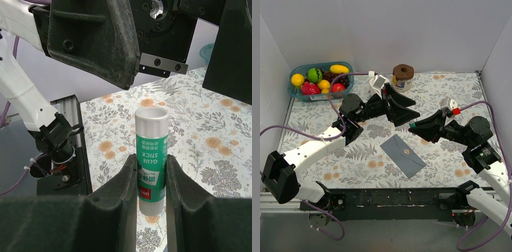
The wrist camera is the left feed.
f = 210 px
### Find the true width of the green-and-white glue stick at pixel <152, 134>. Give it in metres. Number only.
0.017

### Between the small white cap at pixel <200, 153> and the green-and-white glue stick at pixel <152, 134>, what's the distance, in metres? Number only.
0.447

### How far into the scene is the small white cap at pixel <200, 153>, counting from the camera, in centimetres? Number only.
54.6

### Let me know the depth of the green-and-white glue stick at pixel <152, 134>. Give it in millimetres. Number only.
118

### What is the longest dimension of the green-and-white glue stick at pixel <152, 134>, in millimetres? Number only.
69

